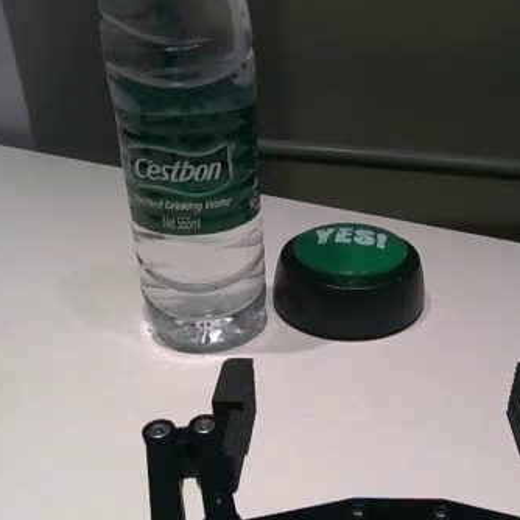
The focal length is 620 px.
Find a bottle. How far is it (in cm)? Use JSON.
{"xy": [175, 14], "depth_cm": 22.0}
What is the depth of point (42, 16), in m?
0.587
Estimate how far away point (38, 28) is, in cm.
58.1
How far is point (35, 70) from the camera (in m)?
0.586
